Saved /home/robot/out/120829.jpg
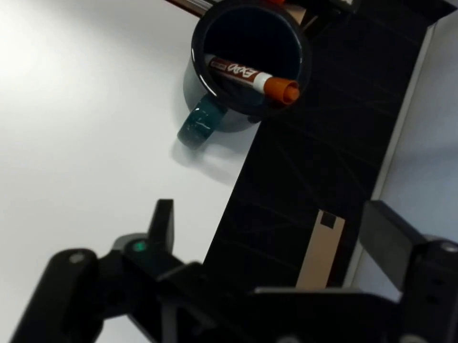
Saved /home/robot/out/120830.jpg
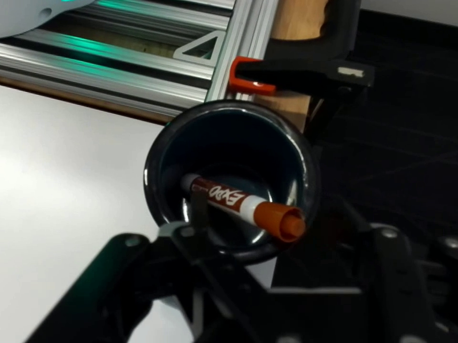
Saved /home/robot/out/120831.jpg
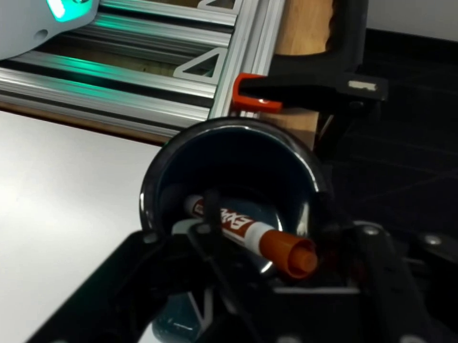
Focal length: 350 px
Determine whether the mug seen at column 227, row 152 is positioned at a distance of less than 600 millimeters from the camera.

Yes

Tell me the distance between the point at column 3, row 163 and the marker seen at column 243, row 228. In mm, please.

227

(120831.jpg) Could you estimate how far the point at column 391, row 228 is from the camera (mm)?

1059

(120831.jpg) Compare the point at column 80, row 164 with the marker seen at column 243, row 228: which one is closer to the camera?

marker seen at column 243, row 228

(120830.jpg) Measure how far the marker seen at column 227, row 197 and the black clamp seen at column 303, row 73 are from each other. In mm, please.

114

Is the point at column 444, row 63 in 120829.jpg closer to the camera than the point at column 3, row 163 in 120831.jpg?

No

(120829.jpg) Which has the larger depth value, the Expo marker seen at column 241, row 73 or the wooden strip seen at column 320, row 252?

wooden strip

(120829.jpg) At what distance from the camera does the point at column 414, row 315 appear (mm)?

80

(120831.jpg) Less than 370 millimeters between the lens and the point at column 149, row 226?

Yes

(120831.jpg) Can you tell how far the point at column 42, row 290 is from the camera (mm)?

251

